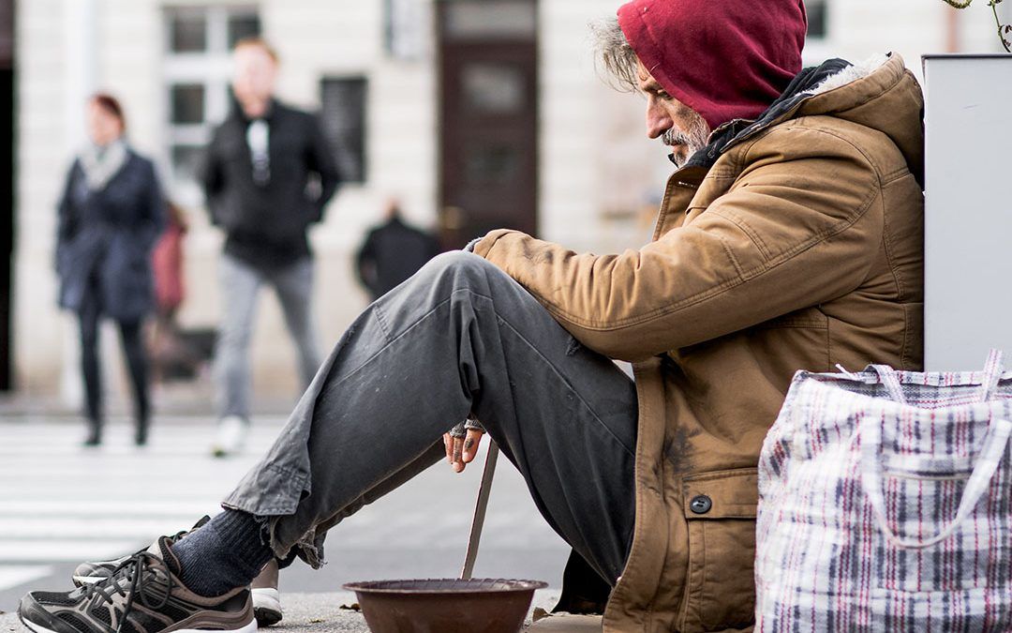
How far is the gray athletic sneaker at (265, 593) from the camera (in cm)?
650.0
